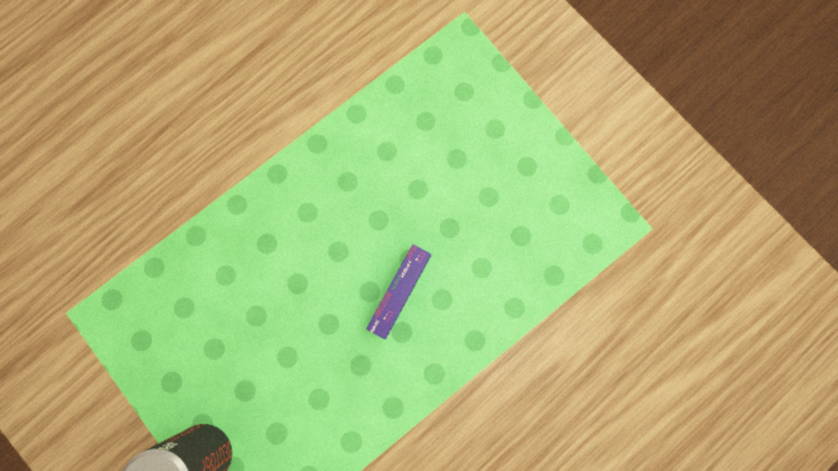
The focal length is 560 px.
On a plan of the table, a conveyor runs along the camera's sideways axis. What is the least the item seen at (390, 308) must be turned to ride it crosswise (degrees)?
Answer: 28°
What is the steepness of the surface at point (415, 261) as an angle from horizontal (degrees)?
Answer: 0°
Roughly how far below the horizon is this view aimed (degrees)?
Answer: 82°
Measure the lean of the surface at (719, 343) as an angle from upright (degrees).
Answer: 90°
